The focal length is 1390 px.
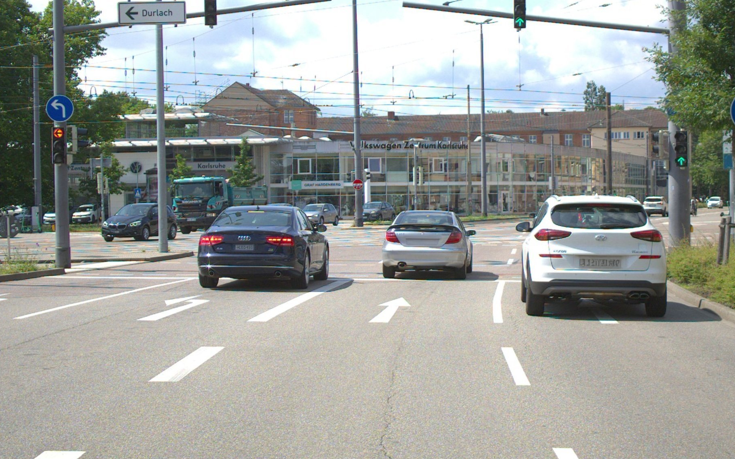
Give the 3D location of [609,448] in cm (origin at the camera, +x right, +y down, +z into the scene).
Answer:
(153, 138, 880)

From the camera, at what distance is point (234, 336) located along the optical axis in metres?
15.7

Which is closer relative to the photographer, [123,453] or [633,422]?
[123,453]

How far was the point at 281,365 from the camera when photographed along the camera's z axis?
1295 centimetres

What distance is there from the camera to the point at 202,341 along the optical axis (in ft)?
49.6

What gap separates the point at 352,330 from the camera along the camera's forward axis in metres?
16.6

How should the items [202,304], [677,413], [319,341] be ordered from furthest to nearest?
[202,304] > [319,341] > [677,413]

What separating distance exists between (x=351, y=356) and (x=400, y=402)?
10.1 ft

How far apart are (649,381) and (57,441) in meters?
5.57

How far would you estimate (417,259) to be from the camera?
27.1 meters

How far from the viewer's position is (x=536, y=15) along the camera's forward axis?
30742mm

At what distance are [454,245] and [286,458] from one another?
1884 centimetres

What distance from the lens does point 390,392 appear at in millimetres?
11336

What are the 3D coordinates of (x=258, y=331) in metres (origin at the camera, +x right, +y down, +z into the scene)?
(-1.28, 1.19, 16.35)

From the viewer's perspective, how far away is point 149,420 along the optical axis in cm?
972

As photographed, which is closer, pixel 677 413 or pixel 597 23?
pixel 677 413

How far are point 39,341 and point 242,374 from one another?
345cm

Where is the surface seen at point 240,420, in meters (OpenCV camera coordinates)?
(-0.89, 1.33, 9.76)

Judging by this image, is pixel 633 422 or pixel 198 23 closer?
pixel 633 422

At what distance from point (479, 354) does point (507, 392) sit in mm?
2706

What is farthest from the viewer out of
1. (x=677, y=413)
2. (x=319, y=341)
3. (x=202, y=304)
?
(x=202, y=304)

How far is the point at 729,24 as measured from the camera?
22211 mm

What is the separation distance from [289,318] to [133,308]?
246 cm
